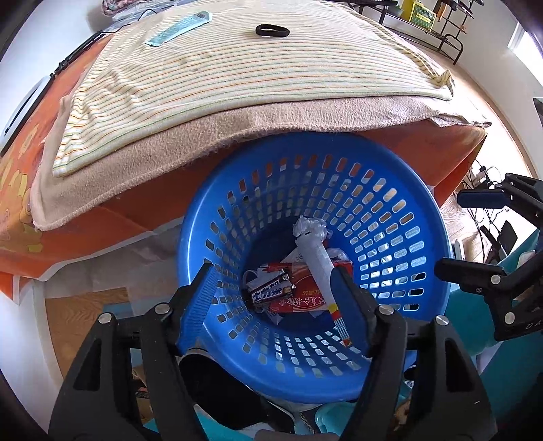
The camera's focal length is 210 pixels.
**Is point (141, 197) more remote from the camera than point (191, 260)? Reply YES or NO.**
YES

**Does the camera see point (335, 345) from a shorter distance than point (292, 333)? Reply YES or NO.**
YES

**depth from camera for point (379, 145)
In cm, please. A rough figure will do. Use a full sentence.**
Point (379, 145) lies at roughly 19 centimetres from the camera.

